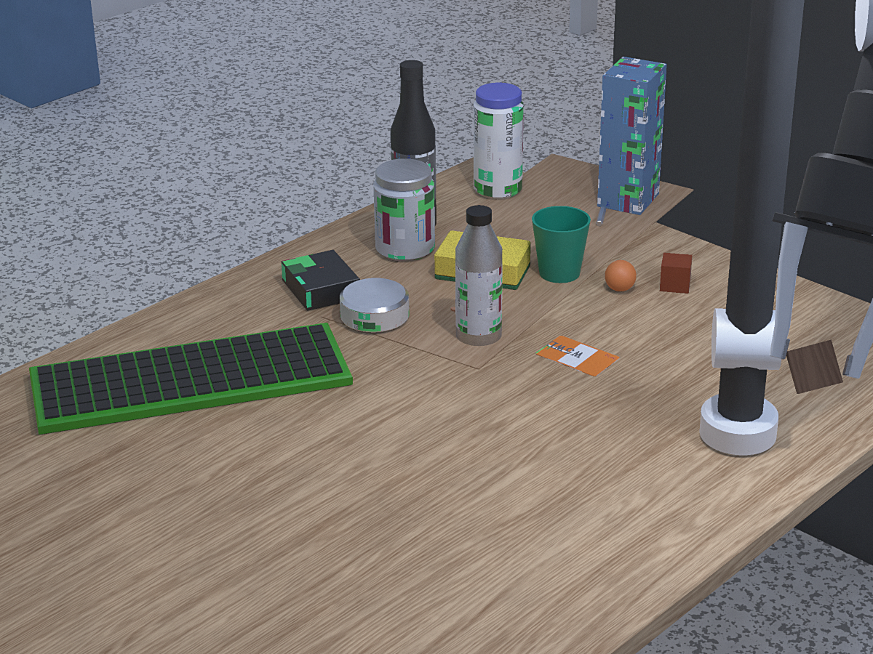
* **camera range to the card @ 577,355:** 2.02 metres
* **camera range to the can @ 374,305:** 2.06 metres
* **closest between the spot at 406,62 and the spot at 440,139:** The spot at 406,62
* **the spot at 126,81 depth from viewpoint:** 4.54 metres
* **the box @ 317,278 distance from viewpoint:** 2.13 metres
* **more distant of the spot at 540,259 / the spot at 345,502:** The spot at 540,259
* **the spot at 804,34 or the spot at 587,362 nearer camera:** The spot at 587,362
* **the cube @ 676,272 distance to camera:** 2.14 metres
